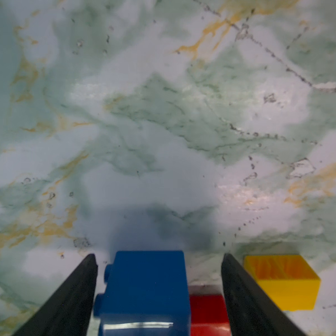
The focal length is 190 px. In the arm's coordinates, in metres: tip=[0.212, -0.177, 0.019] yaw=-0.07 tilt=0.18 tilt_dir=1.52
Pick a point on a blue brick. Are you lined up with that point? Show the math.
Blue brick: pixel (148, 291)
Spot straight below the gripper: (155, 259)
Offset right in the picture ≈ -0.004 m
Offset up in the picture ≈ -0.005 m
Picture right, in the arm's axes = (cos(yaw), sin(yaw)) = (cos(-0.07), sin(-0.07)) = (0.998, -0.070)
Picture up, in the arm's axes = (-sin(yaw), cos(yaw)) = (0.070, 0.998)
Move = offset right * picture right + offset up * picture up = -0.004 * (0.998, -0.070) + (-0.005) * (0.070, 0.998) = (-0.004, -0.005) m
New position = tip + move = (0.212, -0.177) + (-0.004, -0.005) = (0.208, -0.182) m
Length of the move = sqrt((-0.004)^2 + (-0.005)^2) = 0.006 m
Lined up (within 0.02 m)? 0.006 < 0.02, so yes
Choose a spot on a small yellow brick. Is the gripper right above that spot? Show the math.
Small yellow brick: pixel (285, 282)
Spot straight below the gripper: (155, 259)
Offset right in the picture ≈ 0.064 m
Offset up in the picture ≈ -0.008 m
Picture right, in the arm's axes = (cos(yaw), sin(yaw)) = (cos(-0.07), sin(-0.07)) = (0.998, -0.070)
Picture up, in the arm's axes = (-sin(yaw), cos(yaw)) = (0.070, 0.998)
Move = offset right * picture right + offset up * picture up = 0.064 * (0.998, -0.070) + (-0.008) * (0.070, 0.998) = (0.063, -0.012) m
New position = tip + move = (0.212, -0.177) + (0.063, -0.012) = (0.275, -0.189) m
Length of the move = sqrt(0.063^2 + (-0.012)^2) = 0.064 m
Lined up (within 0.02 m)? 0.064 >= 0.02, so no
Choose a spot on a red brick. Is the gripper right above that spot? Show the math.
Red brick: pixel (205, 311)
Spot straight below the gripper: (155, 259)
Offset right in the picture ≈ 0.029 m
Offset up in the picture ≈ -0.035 m
Picture right, in the arm's axes = (cos(yaw), sin(yaw)) = (cos(-0.07), sin(-0.07)) = (0.998, -0.070)
Picture up, in the arm's axes = (-sin(yaw), cos(yaw)) = (0.070, 0.998)
Move = offset right * picture right + offset up * picture up = 0.029 * (0.998, -0.070) + (-0.035) * (0.070, 0.998) = (0.026, -0.037) m
New position = tip + move = (0.212, -0.177) + (0.026, -0.037) = (0.238, -0.214) m
Length of the move = sqrt(0.026^2 + (-0.037)^2) = 0.045 m
Lined up (within 0.02 m)? 0.045 >= 0.02, so no
